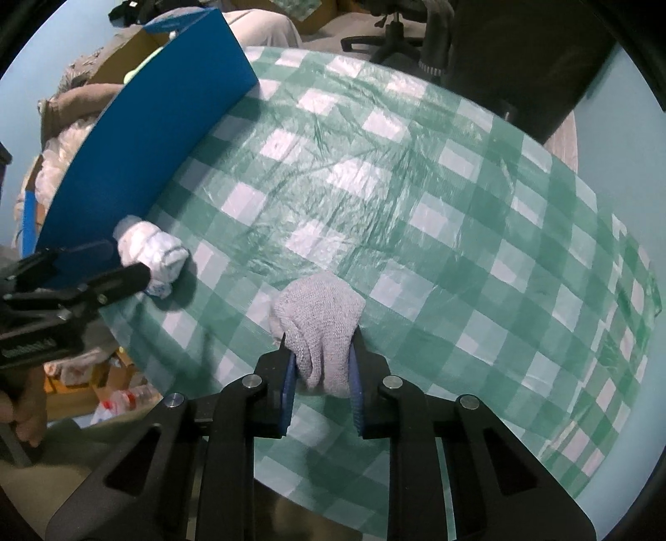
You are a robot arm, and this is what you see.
Distance from camera to the grey knitted cloth located at 321,320: does it exceed 3 in? (yes/no)
Answer:
yes
camera to pixel 182,155 distance pls
Answer:
roughly 8.6 in
What's the depth to pixel 385,52?
Answer:
roughly 35.5 in
